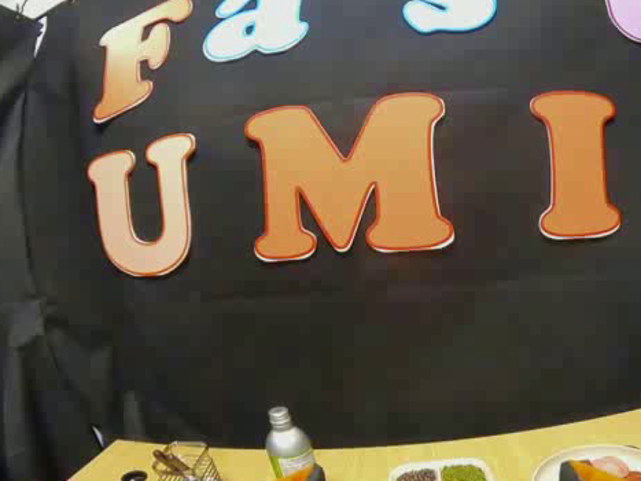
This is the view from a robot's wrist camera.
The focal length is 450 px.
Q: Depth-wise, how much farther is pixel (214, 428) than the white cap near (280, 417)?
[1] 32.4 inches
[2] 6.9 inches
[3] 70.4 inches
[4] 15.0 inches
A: 4
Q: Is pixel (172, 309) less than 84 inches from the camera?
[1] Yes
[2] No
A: 1
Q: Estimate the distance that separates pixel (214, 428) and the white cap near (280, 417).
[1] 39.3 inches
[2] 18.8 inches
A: 2
